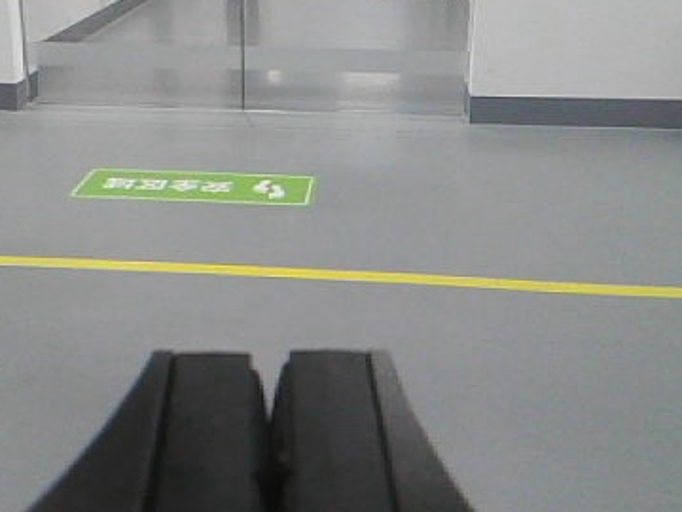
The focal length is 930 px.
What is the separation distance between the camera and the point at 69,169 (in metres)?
2.985

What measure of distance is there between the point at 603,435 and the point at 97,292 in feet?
3.712

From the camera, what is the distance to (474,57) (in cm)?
346.9

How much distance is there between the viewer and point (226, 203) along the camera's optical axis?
272.8cm

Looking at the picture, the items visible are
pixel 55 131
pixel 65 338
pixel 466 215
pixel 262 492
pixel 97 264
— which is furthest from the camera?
pixel 55 131

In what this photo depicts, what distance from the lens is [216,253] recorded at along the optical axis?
241.0cm

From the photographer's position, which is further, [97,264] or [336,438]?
[97,264]

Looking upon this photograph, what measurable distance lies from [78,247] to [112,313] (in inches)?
15.82

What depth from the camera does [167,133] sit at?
335.8cm

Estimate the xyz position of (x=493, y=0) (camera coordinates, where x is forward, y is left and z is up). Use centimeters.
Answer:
(338.6, -55.2, 92.2)

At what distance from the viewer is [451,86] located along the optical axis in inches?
139.65

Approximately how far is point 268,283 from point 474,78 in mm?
1580

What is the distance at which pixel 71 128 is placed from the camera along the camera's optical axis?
339.0cm

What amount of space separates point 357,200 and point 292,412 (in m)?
2.682

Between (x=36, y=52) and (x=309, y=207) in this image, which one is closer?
(x=309, y=207)

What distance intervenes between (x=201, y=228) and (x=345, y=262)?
438 mm

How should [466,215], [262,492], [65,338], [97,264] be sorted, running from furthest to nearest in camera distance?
[466,215], [97,264], [65,338], [262,492]

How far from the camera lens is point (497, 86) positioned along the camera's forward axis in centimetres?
350.5

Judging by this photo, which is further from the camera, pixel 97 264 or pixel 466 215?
pixel 466 215

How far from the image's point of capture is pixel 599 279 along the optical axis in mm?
2338

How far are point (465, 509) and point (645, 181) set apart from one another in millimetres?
3044

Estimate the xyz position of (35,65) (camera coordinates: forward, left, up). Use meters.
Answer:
(3.591, 1.215, 0.751)

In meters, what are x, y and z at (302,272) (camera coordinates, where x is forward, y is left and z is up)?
(2.326, 0.096, -0.040)
